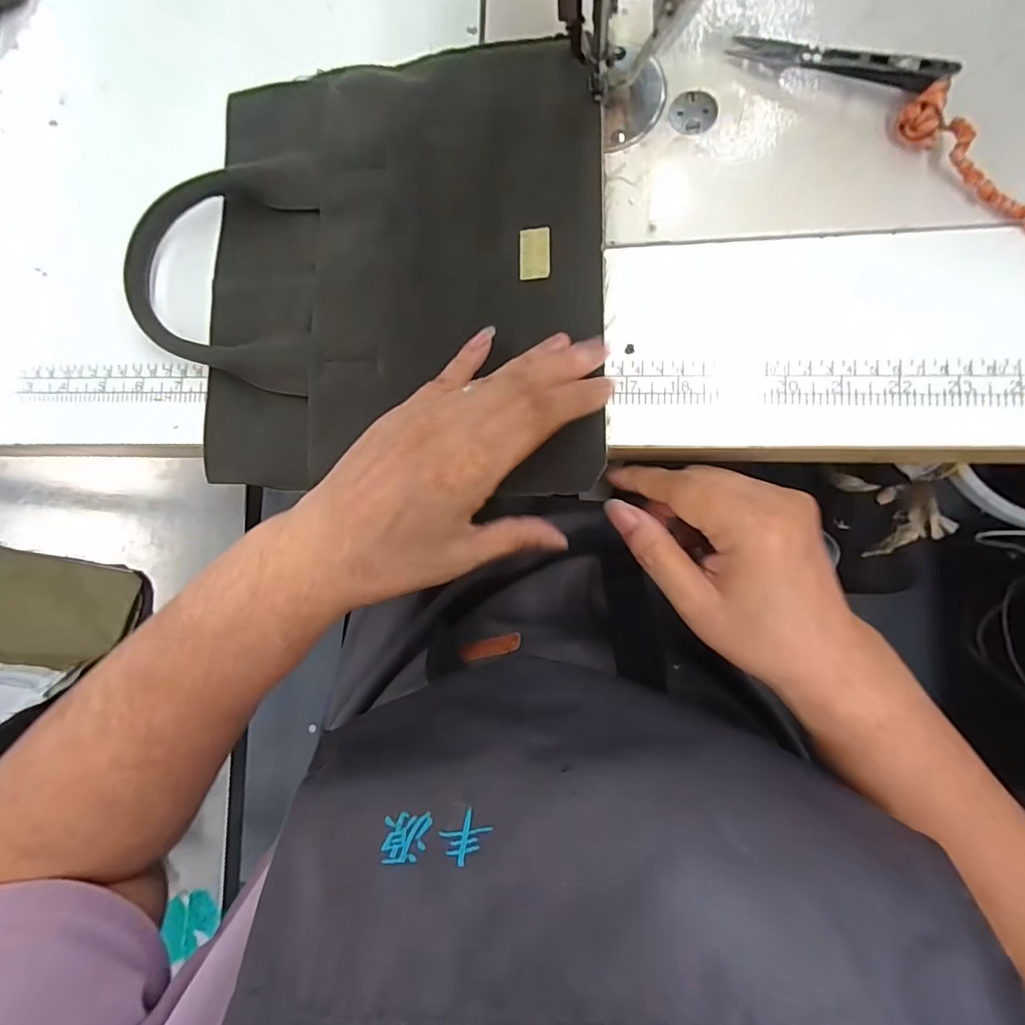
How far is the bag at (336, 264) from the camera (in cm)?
27.0
